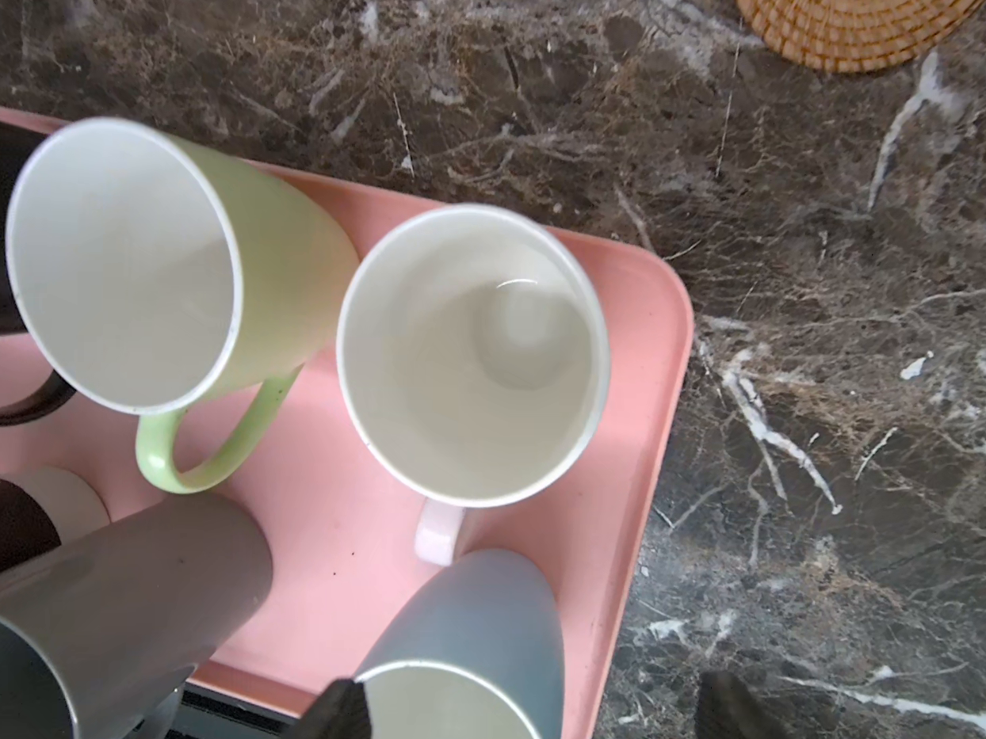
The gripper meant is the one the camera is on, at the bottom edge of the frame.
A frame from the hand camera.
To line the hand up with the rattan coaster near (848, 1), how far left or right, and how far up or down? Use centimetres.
right 12.2 cm, up 12.6 cm
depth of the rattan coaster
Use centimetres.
approx. 20.9 cm
